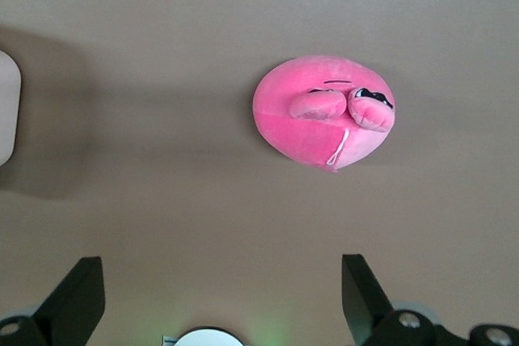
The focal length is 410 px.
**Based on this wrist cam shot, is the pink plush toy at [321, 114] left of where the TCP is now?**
No.

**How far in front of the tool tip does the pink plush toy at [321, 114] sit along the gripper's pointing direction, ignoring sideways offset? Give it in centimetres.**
27.9

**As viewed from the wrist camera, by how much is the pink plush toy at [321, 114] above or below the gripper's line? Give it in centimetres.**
up 2.9

